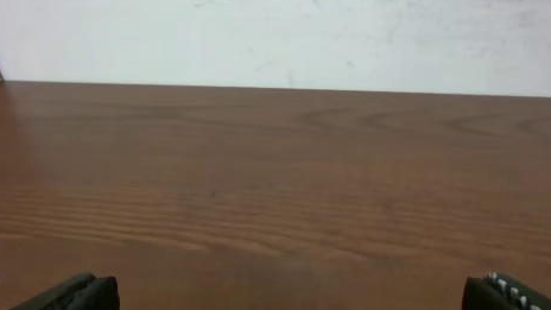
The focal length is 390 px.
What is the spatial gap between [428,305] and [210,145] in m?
0.301

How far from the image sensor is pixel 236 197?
38.7 cm

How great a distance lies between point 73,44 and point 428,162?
0.561m

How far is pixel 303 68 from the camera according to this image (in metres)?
0.597

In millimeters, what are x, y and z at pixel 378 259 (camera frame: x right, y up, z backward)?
(85, -86, -313)

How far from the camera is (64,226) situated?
0.359 m

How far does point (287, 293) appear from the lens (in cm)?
28.8

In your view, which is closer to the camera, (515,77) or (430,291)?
(430,291)

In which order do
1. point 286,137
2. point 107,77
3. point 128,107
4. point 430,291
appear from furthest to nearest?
point 107,77 > point 128,107 > point 286,137 > point 430,291

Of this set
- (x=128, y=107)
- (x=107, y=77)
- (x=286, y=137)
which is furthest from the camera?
(x=107, y=77)

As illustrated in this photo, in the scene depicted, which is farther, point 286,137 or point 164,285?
point 286,137

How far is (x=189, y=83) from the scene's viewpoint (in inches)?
24.97

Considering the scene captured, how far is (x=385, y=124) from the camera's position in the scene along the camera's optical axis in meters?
0.510

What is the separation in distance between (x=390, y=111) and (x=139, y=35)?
396 mm

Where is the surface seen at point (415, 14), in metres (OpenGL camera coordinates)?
(0.197, 0.198, -0.536)

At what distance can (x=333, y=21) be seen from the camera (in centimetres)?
55.5

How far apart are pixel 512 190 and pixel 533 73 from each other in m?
0.274

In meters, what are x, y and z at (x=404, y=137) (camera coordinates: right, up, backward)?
(0.163, 0.022, -0.481)

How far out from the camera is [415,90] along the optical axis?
593mm

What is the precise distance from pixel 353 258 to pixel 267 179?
134 millimetres

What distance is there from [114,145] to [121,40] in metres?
0.216

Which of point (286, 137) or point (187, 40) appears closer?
point (286, 137)

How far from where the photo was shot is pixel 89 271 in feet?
1.028
